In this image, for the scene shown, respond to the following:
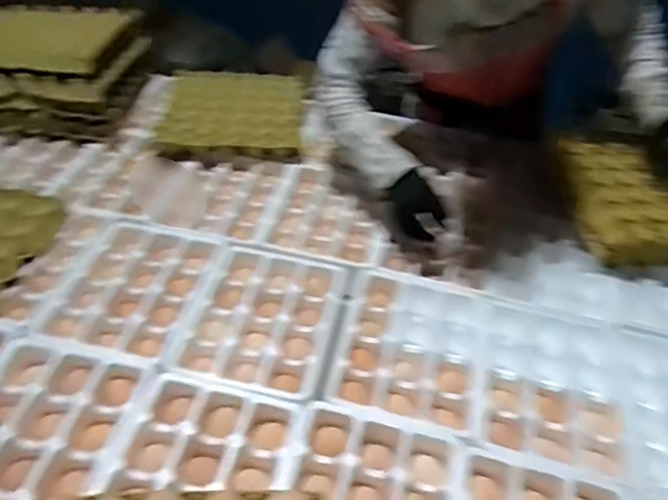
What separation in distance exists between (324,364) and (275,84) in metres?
0.686

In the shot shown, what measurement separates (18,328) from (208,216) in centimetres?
33.2

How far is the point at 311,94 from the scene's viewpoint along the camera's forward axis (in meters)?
0.964

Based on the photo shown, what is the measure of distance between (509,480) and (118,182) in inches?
30.74

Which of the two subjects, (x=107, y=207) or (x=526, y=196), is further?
(x=526, y=196)

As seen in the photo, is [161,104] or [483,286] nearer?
[483,286]

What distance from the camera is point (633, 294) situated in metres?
0.880

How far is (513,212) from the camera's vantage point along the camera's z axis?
1078mm

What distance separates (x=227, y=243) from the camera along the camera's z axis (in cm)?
86.1

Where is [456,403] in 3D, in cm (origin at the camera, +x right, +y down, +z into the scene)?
(15.6, 19.5, 69.9)

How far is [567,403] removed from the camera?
2.353 ft

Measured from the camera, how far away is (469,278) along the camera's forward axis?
873 millimetres

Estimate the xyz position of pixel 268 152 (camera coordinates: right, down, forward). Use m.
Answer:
(-0.124, -0.186, 1.042)

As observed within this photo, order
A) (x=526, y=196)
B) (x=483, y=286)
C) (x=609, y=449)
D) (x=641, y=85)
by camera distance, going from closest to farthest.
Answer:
(x=609, y=449) → (x=483, y=286) → (x=641, y=85) → (x=526, y=196)

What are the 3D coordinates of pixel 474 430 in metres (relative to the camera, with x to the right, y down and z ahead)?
(0.172, 0.221, 0.670)

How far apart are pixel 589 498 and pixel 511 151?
64.6 centimetres

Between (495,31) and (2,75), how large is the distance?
34.22 inches

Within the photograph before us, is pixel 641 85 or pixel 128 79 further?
pixel 128 79

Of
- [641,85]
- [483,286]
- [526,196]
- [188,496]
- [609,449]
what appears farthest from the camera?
[526,196]

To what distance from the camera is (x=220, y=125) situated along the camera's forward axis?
41.74 inches

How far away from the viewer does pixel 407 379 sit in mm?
726

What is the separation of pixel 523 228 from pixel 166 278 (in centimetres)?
67.4

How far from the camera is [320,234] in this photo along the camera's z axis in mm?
907
